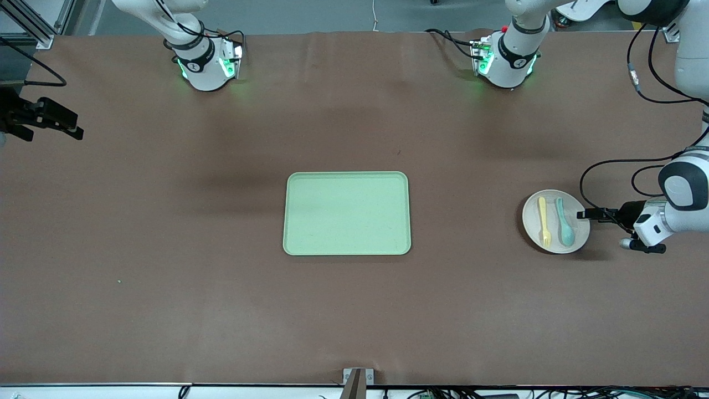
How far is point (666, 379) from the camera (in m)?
0.948
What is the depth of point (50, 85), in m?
1.320
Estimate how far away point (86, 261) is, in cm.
109.4
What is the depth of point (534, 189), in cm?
115.0
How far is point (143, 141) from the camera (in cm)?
123.8
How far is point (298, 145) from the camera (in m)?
1.223
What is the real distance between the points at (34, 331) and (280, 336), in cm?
69.1
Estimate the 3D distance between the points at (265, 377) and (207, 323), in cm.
22.3
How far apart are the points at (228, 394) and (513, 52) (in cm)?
130.0
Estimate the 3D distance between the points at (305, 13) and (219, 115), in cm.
162.1
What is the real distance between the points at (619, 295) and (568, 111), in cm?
61.6
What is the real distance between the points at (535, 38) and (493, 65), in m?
0.175
